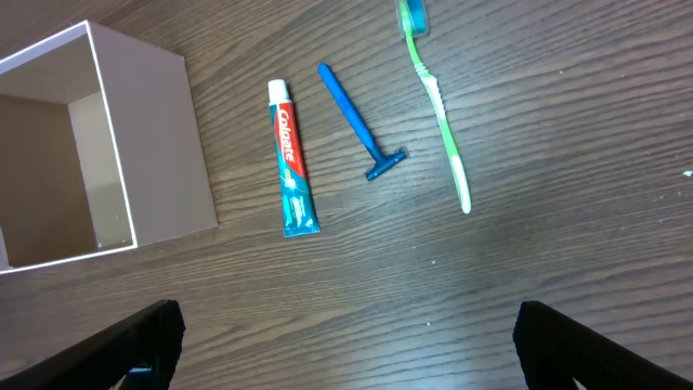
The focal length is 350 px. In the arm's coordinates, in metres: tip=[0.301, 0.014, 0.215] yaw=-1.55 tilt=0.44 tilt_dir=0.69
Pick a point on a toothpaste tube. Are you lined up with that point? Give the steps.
Toothpaste tube: pixel (297, 202)
Where the gripper would land: (417, 212)
Gap right in the image ≈ -0.110 m
Gap up in the image ≈ 0.007 m
Image right, in the arm's axes = (cos(yaw), sin(yaw)) = (cos(-1.55), sin(-1.55)) = (0.021, -1.000)
Image up, in the arm's axes = (-sin(yaw), cos(yaw)) = (1.000, 0.021)
Move = gap right * image right + gap up * image up = -0.110 * (0.021, -1.000) + 0.007 * (1.000, 0.021) = (0.005, 0.110) m
New position = tip + move = (0.301, 0.014) + (0.005, 0.110) = (0.306, 0.124) m
Length of the move = sqrt(0.005^2 + 0.110^2) = 0.110 m
Lined up (within 0.02 m)? 0.110 >= 0.02, so no
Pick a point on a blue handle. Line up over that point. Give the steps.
Blue handle: pixel (326, 74)
Where the gripper would land: (417, 212)
Gap right in the image ≈ -0.081 m
Gap up in the image ≈ 0.124 m
Image right, in the arm's axes = (cos(yaw), sin(yaw)) = (cos(-1.55), sin(-1.55)) = (0.021, -1.000)
Image up, in the arm's axes = (-sin(yaw), cos(yaw)) = (1.000, 0.021)
Move = gap right * image right + gap up * image up = -0.081 * (0.021, -1.000) + 0.124 * (1.000, 0.021) = (0.122, 0.084) m
New position = tip + move = (0.301, 0.014) + (0.122, 0.084) = (0.423, 0.098) m
Length of the move = sqrt(0.122^2 + 0.084^2) = 0.148 m
Lined up already (within 0.02 m)? 0.148 >= 0.02, so no
